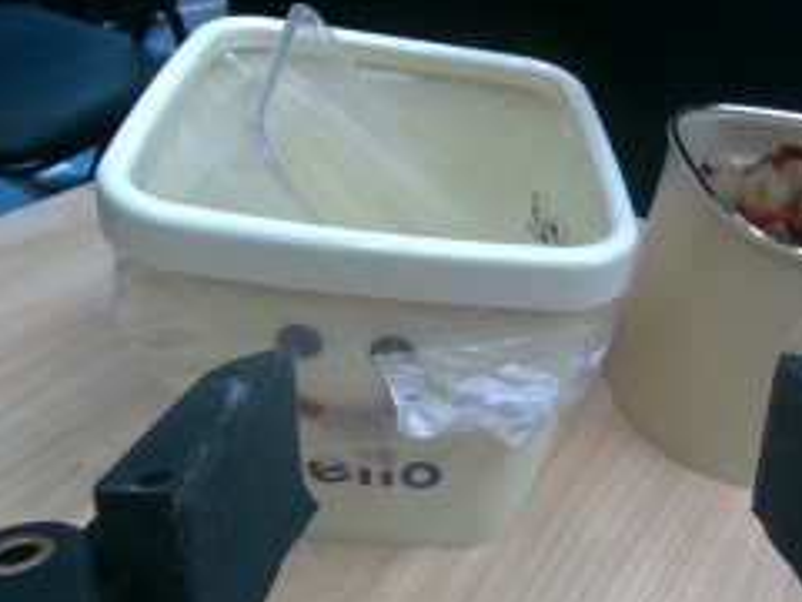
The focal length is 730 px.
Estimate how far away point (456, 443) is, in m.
0.249
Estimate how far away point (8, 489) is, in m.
0.288
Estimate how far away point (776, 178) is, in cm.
30.9
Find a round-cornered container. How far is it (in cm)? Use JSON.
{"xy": [442, 326], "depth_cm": 21.0}
